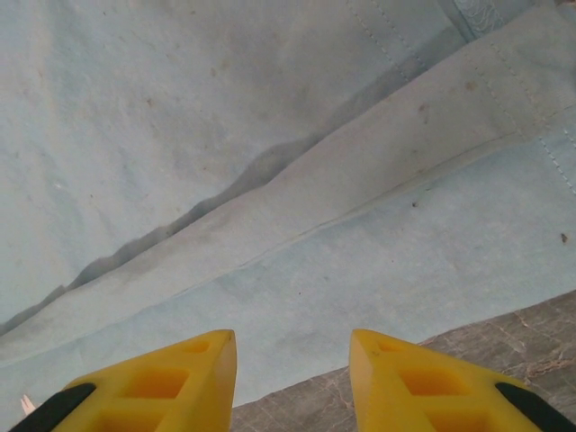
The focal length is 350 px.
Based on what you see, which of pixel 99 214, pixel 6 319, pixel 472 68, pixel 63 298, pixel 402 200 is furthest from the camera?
pixel 6 319

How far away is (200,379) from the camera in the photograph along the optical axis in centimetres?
6.5

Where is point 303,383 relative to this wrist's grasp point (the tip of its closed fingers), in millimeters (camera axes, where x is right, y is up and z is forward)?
(6, -52, 84)

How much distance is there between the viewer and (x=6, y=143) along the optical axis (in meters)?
0.176

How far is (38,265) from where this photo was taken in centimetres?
20.1

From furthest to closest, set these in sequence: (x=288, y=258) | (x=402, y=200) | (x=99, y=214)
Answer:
(x=99, y=214)
(x=288, y=258)
(x=402, y=200)

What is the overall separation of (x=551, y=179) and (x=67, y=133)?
200 mm

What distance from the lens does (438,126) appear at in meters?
0.121

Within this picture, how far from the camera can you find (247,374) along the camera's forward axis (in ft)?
0.608

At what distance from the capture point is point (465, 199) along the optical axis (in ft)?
0.416

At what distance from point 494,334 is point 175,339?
0.156m

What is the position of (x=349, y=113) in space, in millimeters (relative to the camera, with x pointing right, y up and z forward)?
(21, 36, 128)

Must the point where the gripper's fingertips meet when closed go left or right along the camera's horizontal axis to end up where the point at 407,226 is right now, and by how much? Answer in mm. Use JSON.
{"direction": "right", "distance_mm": 44}

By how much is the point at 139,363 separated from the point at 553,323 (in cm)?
14.6

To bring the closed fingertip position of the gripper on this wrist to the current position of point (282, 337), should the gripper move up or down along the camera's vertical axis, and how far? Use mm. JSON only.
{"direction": "down", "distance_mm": 26}

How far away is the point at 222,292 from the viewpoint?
17.2cm

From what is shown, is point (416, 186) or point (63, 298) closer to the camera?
point (416, 186)

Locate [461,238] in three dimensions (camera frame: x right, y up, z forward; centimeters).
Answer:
(6.4, -0.9, 13.2)

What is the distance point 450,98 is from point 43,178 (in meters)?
0.191

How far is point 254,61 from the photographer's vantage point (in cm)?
13.0

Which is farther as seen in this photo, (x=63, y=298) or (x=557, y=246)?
(x=63, y=298)

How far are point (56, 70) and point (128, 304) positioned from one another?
118mm

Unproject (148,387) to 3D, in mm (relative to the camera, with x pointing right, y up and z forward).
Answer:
(-29, -36, 72)

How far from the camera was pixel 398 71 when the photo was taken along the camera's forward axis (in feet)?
0.390

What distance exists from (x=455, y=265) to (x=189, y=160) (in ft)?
0.384

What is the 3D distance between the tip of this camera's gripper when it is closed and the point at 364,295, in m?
0.065

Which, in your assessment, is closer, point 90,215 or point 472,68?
point 472,68
